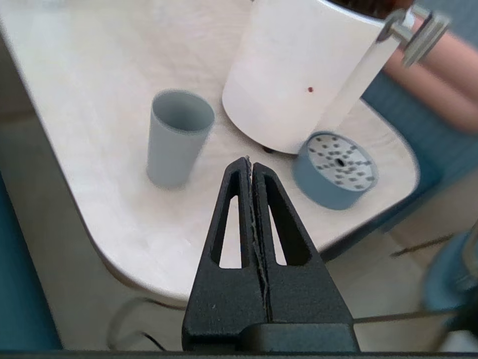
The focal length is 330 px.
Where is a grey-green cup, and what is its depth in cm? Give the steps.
Position in the image: (182, 113)
Edge pixels: (176, 187), (185, 90)
Size in the image = √((185 - 176)² + (187 - 90)²) = 97 px
Actual size ≈ 12.9 cm
Depth = focal length × actual size / size in the image = 330 × 12.9 / 97 = 43.9 cm
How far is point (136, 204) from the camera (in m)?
0.424
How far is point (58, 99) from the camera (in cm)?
50.7
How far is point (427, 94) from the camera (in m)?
1.121
